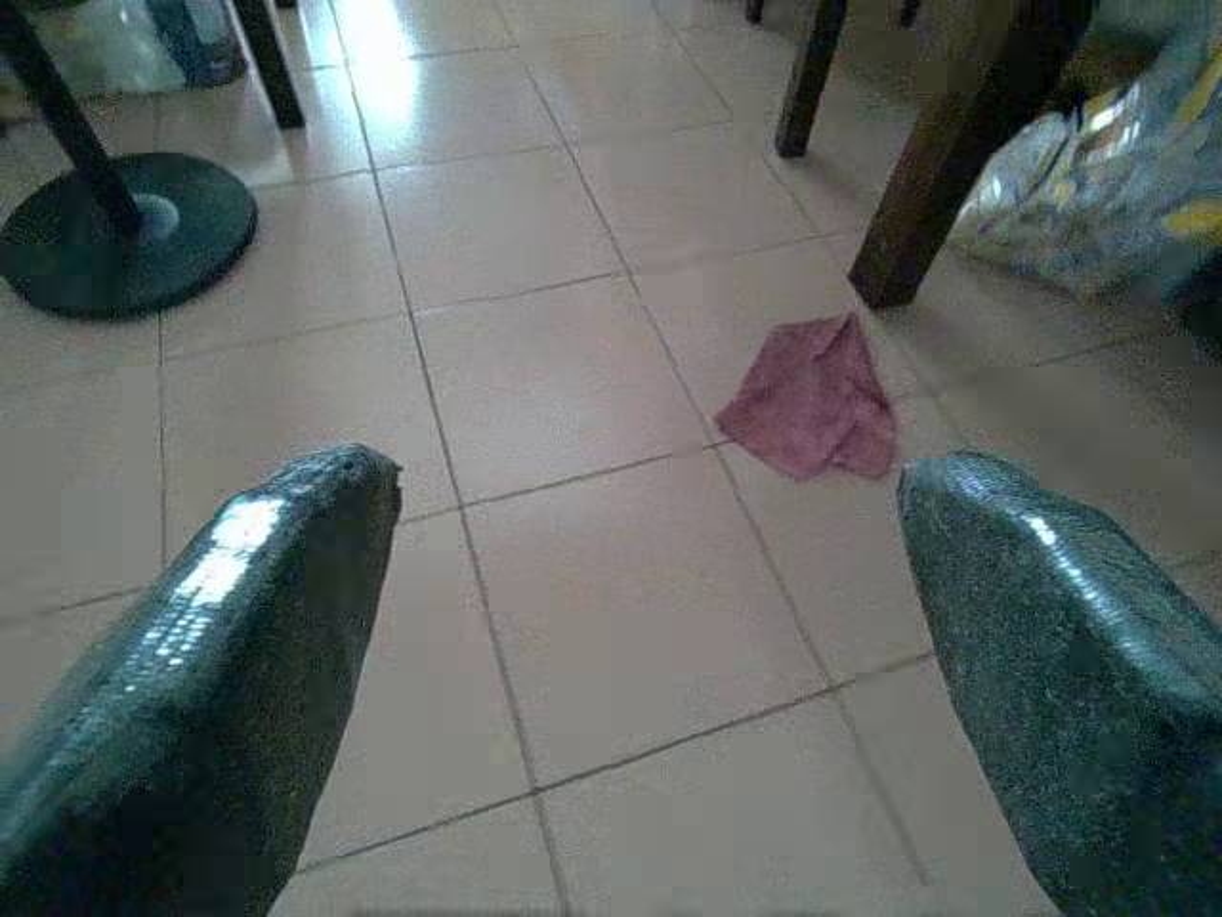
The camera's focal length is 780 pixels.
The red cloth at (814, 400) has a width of two hundred nine millimetres.
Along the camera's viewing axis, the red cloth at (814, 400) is nine hundred fourteen millimetres out.
